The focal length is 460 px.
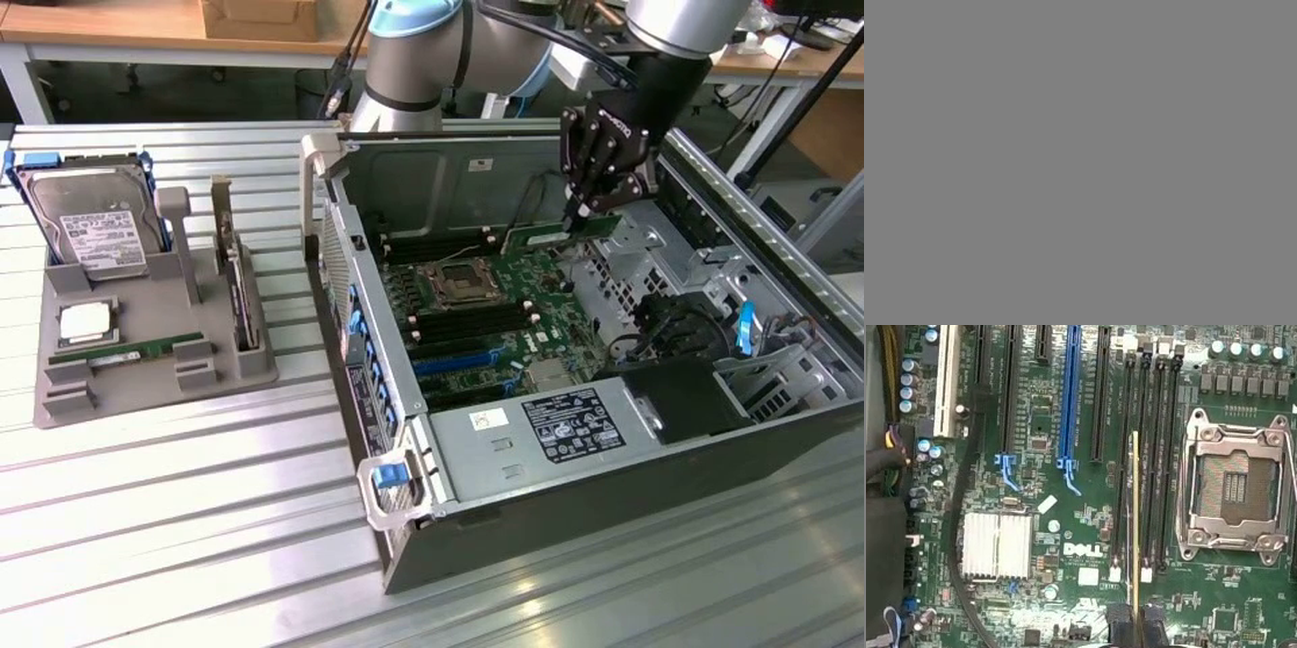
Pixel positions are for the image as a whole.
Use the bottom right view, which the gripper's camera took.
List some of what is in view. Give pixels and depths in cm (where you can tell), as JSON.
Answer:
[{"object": "mobo", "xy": [1028, 420], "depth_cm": 31.5}, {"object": "CPU socket", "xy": [1234, 490], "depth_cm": 30.6}, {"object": "ram", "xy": [1136, 525]}]

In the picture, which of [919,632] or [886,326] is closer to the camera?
[886,326]

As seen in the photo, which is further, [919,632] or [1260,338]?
[919,632]

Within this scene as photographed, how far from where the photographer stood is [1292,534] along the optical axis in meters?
0.307

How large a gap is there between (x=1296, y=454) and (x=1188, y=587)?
118 mm

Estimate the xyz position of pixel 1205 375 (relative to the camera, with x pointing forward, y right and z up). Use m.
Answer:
(0.303, 0.084, 0.075)

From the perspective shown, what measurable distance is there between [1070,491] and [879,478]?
0.397 feet

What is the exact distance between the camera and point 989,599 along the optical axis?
0.320 m

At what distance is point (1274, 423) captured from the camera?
30.4 centimetres

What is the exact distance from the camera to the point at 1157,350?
11.86 inches

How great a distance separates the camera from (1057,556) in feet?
1.041

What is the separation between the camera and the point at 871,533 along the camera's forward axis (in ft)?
0.838

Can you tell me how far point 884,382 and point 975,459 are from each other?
7.7cm

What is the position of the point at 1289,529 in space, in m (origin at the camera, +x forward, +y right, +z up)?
(0.306, 0.143, -0.029)

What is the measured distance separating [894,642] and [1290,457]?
261 millimetres

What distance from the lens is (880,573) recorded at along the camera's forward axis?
10.54 inches

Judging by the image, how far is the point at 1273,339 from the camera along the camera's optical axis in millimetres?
303
